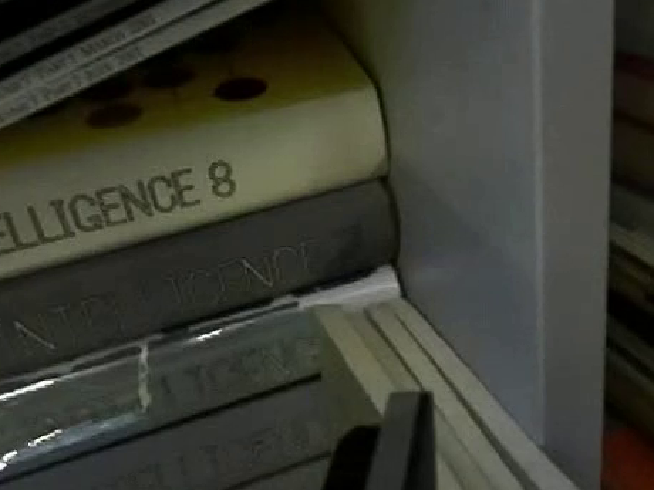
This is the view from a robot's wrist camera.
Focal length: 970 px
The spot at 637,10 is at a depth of 19 inches.
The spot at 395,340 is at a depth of 15 inches.
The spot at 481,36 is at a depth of 11 inches.
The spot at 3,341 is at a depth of 15 inches.
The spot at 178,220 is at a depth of 15 inches.
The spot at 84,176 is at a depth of 15 inches.
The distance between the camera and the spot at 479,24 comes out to 11 inches.
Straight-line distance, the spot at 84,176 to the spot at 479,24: 6 inches.
